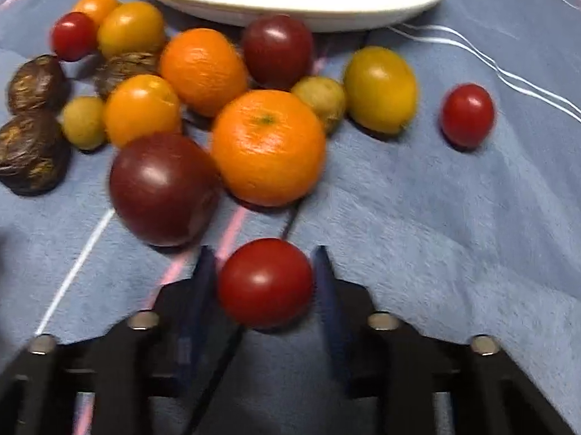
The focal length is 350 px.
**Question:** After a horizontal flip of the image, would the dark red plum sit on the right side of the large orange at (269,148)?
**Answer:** yes

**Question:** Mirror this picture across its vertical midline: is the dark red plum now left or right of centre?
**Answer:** right

